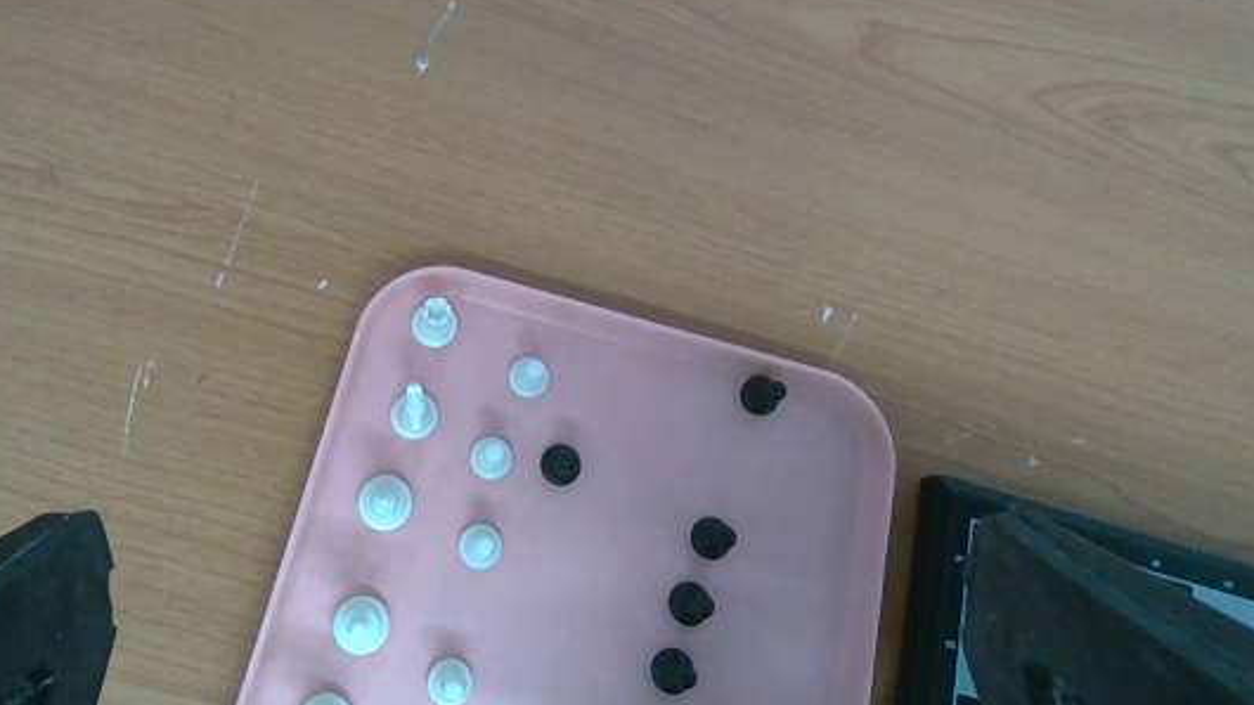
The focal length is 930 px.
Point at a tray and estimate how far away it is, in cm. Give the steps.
Location: (826, 611)
Endpoints: (292, 528), (882, 598)
Span in the image = √((882 − 292)² + (598 − 528)²) = 594 px
Actual span ≈ 22.4 cm
Depth = focal length × actual span ÷ span in the image = 930 × 22.4 ÷ 594 = 35.1 cm
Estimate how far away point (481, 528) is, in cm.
34.4
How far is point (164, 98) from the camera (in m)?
0.385
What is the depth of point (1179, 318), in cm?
42.2
